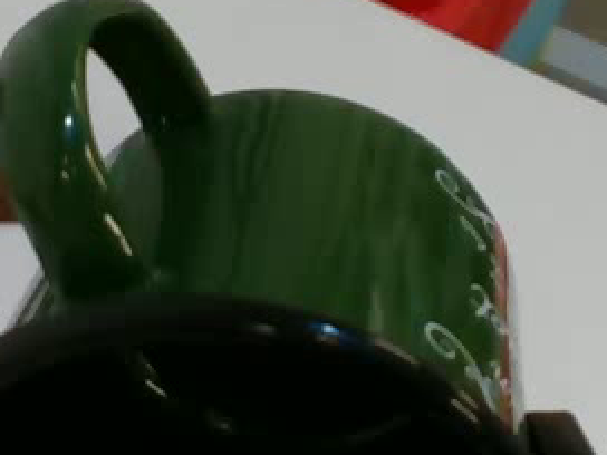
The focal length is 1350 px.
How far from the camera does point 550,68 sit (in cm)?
142.9

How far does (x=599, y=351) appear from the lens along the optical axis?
0.581m

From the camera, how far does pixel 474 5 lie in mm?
861

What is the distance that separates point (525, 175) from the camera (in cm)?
64.3

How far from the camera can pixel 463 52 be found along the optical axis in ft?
2.274

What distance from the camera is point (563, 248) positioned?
0.617 meters

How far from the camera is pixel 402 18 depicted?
70.1 centimetres

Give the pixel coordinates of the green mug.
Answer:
(338, 237)

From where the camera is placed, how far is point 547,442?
0.168m
